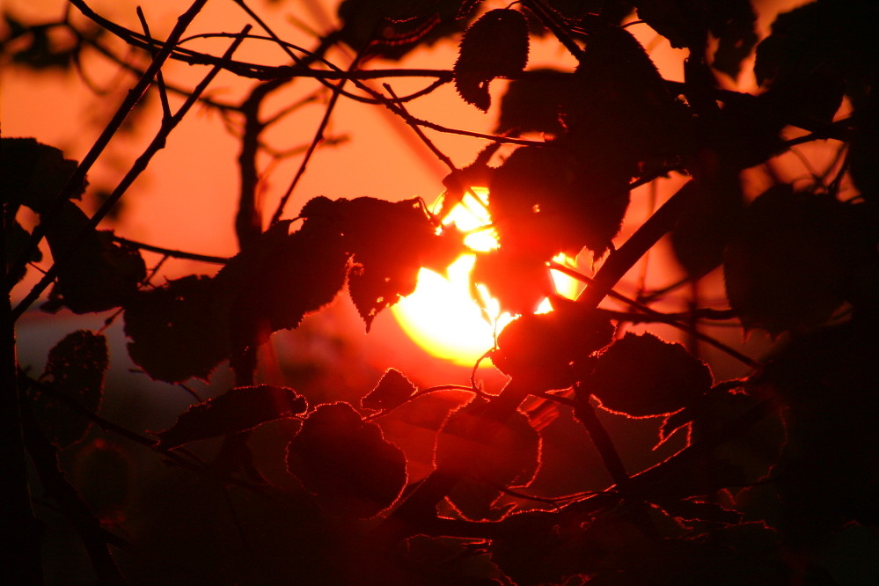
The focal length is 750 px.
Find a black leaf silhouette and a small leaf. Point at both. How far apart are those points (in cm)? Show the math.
Black leaf silhouette: at (382, 246), depth ≈ 27.6 cm
Small leaf: at (233, 414), depth ≈ 28.5 cm
Gap across the image ≈ 8.6 cm
Depth gap = 28.5 - 27.6 = 0.9 cm
Total distance = √(gap across the image² + depth gap²) = √(8.6² + 0.9²) = 8.6 cm
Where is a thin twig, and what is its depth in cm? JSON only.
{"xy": [123, 185], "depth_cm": 26.7}
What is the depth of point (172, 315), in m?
0.371
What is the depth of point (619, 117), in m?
0.242
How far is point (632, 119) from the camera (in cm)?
24.2
